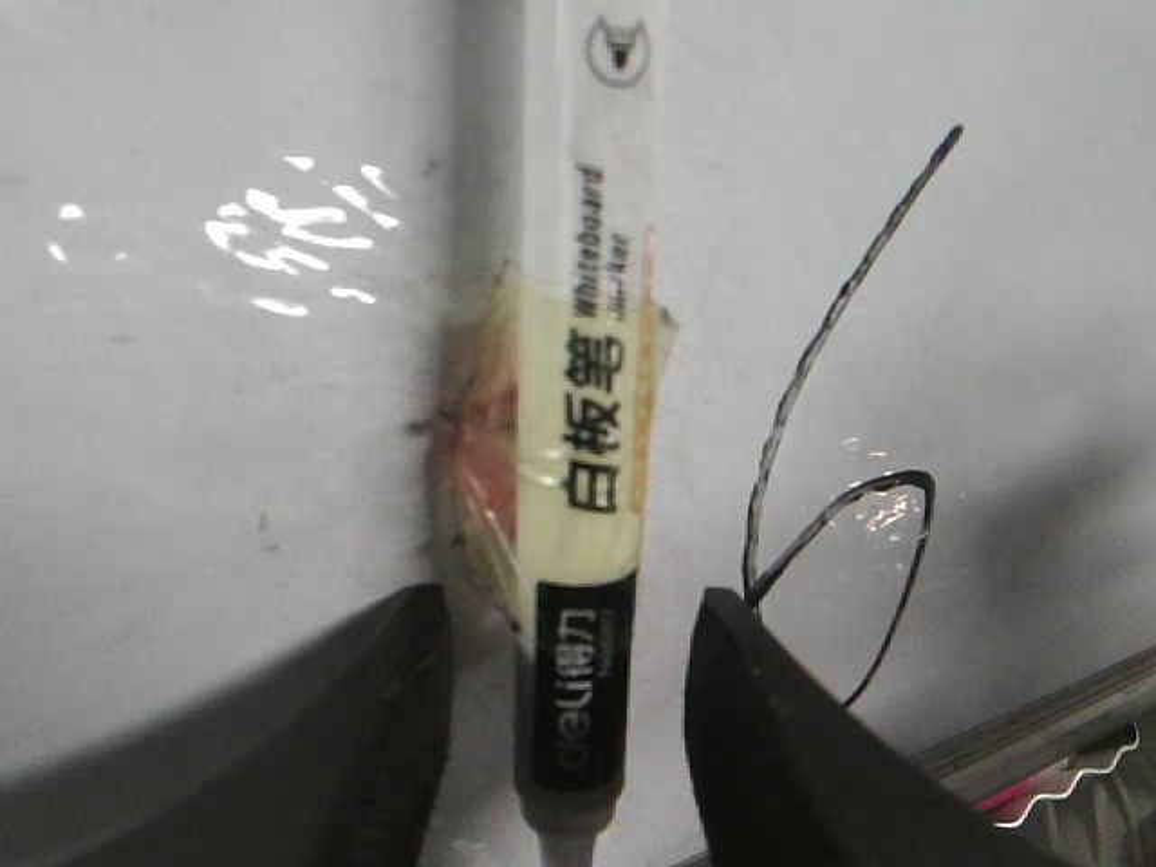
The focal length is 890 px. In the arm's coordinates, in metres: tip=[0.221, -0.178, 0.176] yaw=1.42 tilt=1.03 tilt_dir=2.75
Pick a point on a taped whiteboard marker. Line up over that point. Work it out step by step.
Taped whiteboard marker: at (587, 454)
Where the gripper would land: (575, 650)
Offset right in the image ≈ -0.010 m
Offset up in the image ≈ 0.013 m
Image right, in the arm's axes = (cos(yaw), sin(yaw)) = (cos(1.42), sin(1.42)) = (0.150, 0.989)
Image up, in the arm's axes = (-sin(yaw), cos(yaw)) = (-0.989, 0.150)
Move = offset right × image right + offset up × image up = -0.010 × (0.150, 0.989) + 0.013 × (-0.989, 0.150) = (-0.014, -0.008) m
Target = tip + move = (0.221, -0.178) + (-0.014, -0.008) = (0.207, -0.186) m
Distance to move = √((-0.014)² + (-0.008)²) = 0.016 m
Lined up before the move (within 0.02 m)? 0.016 < 0.02, so yes
